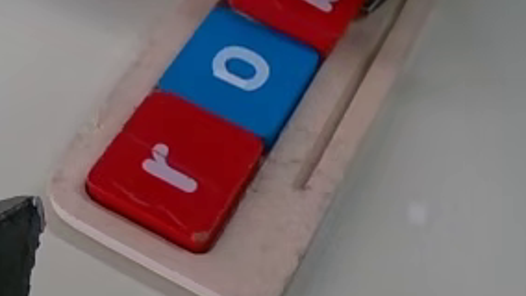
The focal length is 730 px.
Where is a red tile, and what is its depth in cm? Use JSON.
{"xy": [180, 165], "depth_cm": 16.6}
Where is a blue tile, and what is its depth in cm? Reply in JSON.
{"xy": [237, 69], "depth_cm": 18.2}
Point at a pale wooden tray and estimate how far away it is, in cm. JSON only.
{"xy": [247, 272], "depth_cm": 16.3}
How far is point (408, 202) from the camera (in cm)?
17.7
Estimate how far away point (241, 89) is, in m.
0.180
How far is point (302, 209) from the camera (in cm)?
17.2
